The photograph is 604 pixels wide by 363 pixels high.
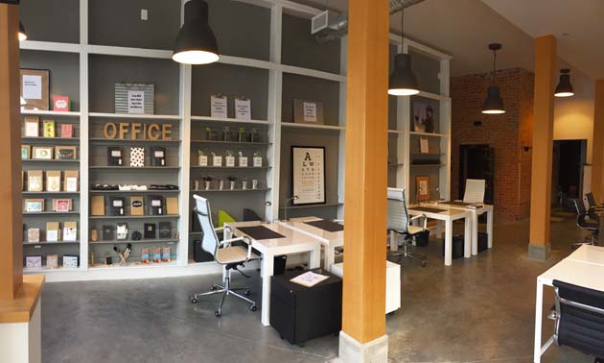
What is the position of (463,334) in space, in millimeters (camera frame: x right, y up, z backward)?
(1400, -1325, -3484)

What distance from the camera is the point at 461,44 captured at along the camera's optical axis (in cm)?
747

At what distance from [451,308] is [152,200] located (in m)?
3.70

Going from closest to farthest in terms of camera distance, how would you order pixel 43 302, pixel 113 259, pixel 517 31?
pixel 43 302 → pixel 113 259 → pixel 517 31

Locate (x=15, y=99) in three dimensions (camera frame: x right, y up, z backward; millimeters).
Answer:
(-1351, 387, -1898)

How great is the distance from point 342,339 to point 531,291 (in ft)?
9.47

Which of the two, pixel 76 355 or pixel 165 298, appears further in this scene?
pixel 165 298

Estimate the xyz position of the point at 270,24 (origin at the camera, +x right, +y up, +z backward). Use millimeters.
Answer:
(-435, 2188, -5613)

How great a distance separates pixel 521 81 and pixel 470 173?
243 cm

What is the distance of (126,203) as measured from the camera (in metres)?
5.03

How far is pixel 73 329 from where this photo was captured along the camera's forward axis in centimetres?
345

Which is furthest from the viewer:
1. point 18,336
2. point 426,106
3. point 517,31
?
point 426,106

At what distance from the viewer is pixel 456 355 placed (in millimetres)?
3113

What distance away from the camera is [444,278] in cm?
509

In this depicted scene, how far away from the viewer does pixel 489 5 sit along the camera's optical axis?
16.4ft

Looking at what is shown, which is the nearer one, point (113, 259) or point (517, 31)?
point (113, 259)

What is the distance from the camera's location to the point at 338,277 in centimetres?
352

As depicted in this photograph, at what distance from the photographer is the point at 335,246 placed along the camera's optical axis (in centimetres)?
408

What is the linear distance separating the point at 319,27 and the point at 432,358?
4383 mm

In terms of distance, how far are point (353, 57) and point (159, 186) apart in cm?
323

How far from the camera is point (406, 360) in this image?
3.03 m

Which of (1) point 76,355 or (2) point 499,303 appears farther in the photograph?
(2) point 499,303

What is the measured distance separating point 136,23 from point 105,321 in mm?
3502
